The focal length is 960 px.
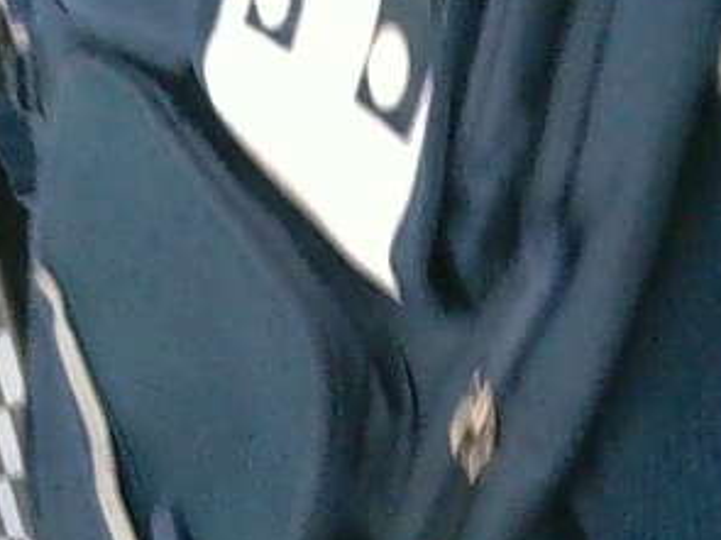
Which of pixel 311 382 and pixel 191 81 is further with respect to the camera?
pixel 191 81

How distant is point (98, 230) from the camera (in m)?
0.31

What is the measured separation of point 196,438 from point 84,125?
12.8cm

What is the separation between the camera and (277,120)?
23.3 cm

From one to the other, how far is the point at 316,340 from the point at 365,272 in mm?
19

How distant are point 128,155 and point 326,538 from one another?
0.475 ft

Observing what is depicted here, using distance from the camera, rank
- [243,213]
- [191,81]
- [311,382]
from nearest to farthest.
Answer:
[311,382] → [243,213] → [191,81]

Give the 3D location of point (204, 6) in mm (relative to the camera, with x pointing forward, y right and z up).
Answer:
(268, -44, 74)

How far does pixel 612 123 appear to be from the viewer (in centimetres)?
15.0

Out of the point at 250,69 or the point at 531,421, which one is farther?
the point at 250,69

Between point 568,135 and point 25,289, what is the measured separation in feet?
1.35

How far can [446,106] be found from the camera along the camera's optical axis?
0.17m

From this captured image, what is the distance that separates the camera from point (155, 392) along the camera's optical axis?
0.901 feet

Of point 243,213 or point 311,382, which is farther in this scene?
point 243,213

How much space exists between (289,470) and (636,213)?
3.77 inches

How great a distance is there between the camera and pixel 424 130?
17.9 cm

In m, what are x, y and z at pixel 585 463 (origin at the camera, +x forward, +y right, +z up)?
(0.161, 0.038, -0.033)

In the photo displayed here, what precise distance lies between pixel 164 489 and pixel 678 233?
6.85 inches

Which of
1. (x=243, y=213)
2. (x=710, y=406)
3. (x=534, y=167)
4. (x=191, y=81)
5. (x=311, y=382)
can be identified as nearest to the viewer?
(x=710, y=406)

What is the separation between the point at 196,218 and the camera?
244 millimetres

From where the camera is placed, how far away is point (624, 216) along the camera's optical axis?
0.15 m

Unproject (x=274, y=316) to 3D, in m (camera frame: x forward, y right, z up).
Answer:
(0.207, -0.018, -0.010)

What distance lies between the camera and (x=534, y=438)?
162mm
